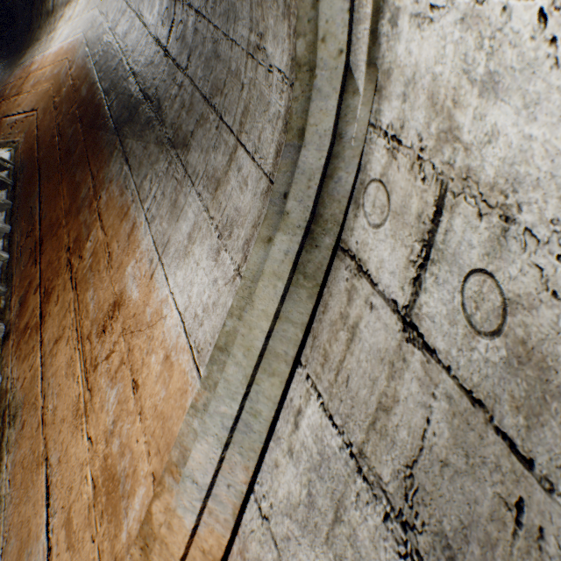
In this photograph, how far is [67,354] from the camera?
4.08 feet

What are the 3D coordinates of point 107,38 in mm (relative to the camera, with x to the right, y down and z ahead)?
(-1520, -2128, 2463)

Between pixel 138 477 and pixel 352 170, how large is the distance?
1110 millimetres

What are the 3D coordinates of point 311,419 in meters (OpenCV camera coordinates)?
(0.08, 0.34, 0.69)

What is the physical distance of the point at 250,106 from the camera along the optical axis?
1116 mm

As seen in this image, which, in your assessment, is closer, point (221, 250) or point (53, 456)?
point (221, 250)

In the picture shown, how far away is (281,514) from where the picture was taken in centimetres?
65

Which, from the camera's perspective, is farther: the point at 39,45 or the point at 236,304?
the point at 39,45

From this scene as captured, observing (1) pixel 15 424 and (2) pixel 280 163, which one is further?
(1) pixel 15 424

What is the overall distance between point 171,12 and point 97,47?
125 centimetres

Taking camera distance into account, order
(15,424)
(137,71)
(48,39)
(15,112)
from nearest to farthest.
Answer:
(15,424), (137,71), (15,112), (48,39)

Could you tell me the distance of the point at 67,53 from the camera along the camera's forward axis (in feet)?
9.73

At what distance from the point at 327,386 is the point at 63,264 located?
158 centimetres

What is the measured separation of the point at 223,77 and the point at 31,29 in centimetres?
553

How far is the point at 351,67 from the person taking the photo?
0.76m

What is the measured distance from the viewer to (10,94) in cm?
369

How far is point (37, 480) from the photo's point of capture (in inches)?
42.4

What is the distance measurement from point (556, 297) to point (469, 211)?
0.21 metres

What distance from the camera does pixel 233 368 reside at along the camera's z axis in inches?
29.8

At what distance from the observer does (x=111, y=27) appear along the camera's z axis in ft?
8.20

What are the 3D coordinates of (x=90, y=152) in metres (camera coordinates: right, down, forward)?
(-1.24, -0.84, 1.84)

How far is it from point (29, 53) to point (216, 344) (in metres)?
5.74

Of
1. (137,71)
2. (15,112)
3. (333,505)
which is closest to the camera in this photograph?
(333,505)
